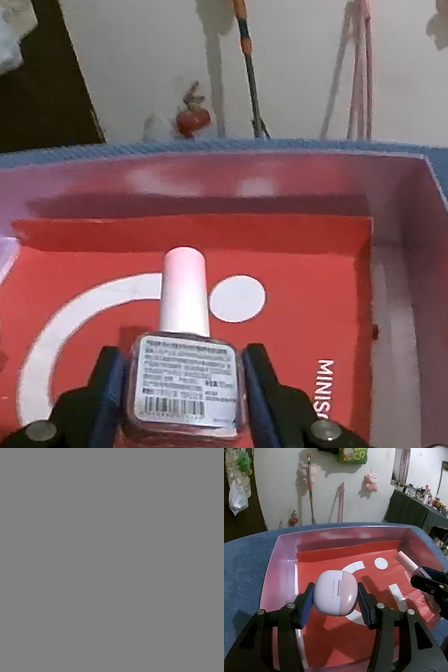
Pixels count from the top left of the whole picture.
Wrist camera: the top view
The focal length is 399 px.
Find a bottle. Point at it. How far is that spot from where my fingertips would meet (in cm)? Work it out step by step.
Where the fingertips would meet: at (183, 365), depth ~ 12.9 cm
Bottle: at (185, 377), depth ~ 10.5 cm
Forward = object depth - fingertip depth = 10.5 - 12.9 = -2.4 cm
Right of the fingertips ~ 0.0 cm
Down from the fingertips ~ -0.3 cm
Total distance = sqrt(forward**2 + right**2 + down**2) = sqrt((-2.4)**2 + 0.0**2 + (-0.3)**2) = 2.4 cm
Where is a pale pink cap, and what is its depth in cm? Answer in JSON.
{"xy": [183, 292], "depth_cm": 13.6}
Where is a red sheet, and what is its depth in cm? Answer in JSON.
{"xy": [310, 324], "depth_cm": 20.2}
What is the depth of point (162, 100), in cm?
146.5
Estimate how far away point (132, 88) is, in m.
1.465
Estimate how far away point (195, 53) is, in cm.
128.4
